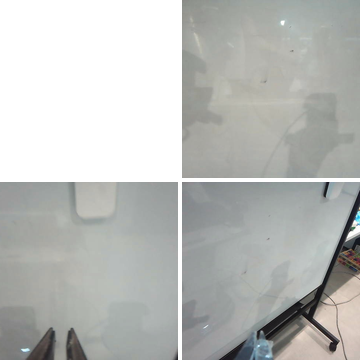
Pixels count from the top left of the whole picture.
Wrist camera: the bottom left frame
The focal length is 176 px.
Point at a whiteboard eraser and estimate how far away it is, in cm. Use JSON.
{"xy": [95, 194], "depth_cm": 30.0}
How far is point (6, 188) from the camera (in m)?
0.291
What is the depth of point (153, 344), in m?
0.498
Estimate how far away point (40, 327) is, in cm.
44.1
